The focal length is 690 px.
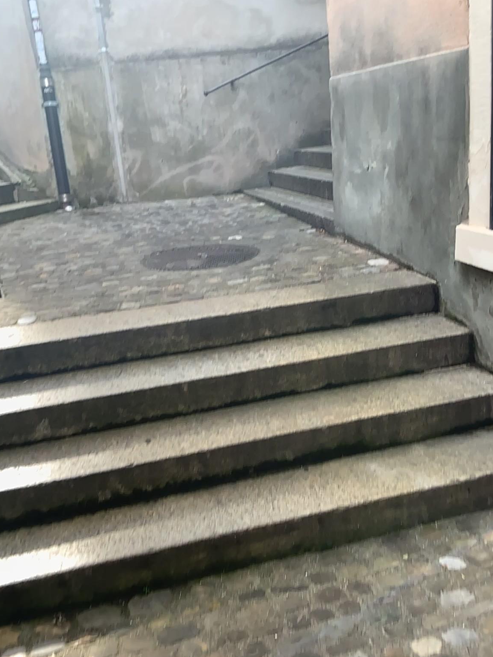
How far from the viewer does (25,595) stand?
2.16 meters

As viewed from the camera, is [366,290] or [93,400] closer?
[93,400]

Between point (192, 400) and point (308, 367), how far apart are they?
0.50m

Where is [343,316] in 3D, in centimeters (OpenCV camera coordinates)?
(44, -5, 313)

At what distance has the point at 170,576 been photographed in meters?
2.24

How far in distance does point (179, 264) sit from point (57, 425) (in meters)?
1.34

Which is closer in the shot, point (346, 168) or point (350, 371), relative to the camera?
point (350, 371)

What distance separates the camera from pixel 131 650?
197 cm

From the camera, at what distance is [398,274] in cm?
335

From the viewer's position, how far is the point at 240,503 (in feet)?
7.86

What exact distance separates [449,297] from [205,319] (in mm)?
1143

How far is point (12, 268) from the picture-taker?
413 cm

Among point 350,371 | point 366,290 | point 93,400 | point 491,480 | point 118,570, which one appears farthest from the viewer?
point 366,290

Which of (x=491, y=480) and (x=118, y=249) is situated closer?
(x=491, y=480)

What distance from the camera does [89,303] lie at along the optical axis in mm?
3160

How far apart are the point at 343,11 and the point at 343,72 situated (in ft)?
1.07

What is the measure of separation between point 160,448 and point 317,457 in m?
0.59

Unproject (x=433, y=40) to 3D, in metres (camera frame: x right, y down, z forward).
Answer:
(0.82, -1.26, 2.97)

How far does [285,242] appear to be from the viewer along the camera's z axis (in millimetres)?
4055

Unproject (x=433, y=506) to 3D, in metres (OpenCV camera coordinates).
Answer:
(0.66, 0.63, 2.44)

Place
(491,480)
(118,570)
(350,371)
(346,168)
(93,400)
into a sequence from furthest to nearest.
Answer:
(346,168) > (350,371) > (93,400) > (491,480) > (118,570)

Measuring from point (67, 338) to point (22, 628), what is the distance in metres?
1.18

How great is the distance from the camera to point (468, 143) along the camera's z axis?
2.78 meters
